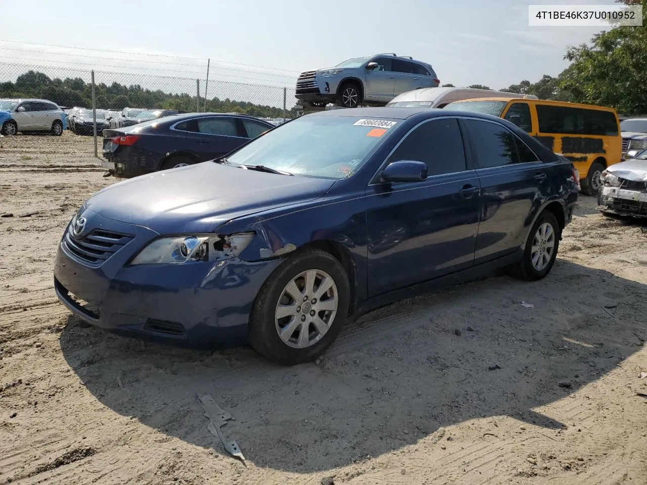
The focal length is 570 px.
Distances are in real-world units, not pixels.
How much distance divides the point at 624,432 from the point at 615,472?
432 mm

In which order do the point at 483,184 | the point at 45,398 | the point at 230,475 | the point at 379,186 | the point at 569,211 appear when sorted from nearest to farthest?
the point at 230,475
the point at 45,398
the point at 379,186
the point at 483,184
the point at 569,211

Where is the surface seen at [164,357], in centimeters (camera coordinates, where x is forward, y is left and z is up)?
(373, 104, -75)

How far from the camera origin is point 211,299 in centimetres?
324

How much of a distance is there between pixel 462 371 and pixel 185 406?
71.9 inches

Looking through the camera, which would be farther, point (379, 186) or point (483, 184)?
point (483, 184)

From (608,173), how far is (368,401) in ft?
26.8

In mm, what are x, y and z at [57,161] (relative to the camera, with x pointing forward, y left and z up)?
(14469, 6734, 2053)

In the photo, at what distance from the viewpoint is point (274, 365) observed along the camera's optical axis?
12.2ft

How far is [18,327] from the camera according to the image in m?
4.07

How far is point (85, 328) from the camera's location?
4086 mm

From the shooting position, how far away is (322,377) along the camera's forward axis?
362 centimetres

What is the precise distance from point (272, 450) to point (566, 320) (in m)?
3.15

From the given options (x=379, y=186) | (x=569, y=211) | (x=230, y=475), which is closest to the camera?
(x=230, y=475)

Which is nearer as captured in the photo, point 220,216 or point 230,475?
point 230,475

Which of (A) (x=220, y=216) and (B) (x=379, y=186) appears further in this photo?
(B) (x=379, y=186)

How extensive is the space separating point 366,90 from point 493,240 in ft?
35.8

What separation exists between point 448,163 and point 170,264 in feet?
8.38

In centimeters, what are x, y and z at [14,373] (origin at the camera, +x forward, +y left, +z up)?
(344, 185, -79)

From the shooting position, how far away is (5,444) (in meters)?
2.78

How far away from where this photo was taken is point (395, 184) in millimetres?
4227

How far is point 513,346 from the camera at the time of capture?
169 inches

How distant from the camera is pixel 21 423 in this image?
2.96 metres
